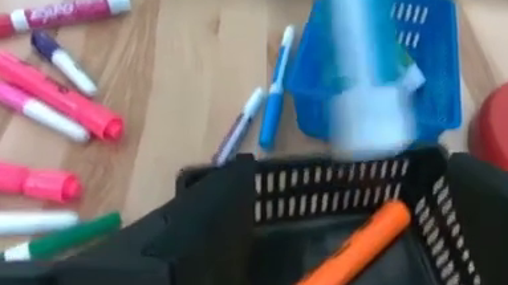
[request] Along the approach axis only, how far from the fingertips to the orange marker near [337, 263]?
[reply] ~9.2 cm
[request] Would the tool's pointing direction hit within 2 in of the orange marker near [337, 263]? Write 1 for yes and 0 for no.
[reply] 0
